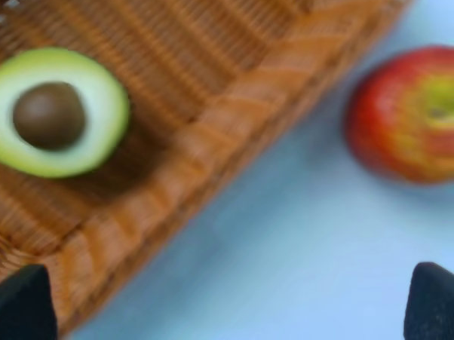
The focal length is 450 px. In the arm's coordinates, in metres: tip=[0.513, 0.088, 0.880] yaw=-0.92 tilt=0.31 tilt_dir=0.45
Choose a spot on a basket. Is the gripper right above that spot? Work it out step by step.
Basket: at (222, 60)
Going straight down, the gripper lands at: (200, 187)
Error right in the picture ≈ 0.014 m
Error up in the picture ≈ 0.080 m
Picture right, in the arm's axes = (cos(yaw), sin(yaw)) = (cos(-0.92), sin(-0.92)) = (0.606, -0.796)
Picture up, in the arm's axes = (-sin(yaw), cos(yaw)) = (0.796, 0.606)
Move = error right * picture right + error up * picture up = 0.014 * (0.606, -0.796) + 0.080 * (0.796, 0.606) = (0.072, 0.037) m
Goal = tip + move = (0.513, 0.088) + (0.072, 0.037) = (0.585, 0.125) m
Distance to move = sqrt(0.072^2 + 0.037^2) = 0.081 m
Lined up (within 0.02 m)? 0.081 >= 0.02, so no
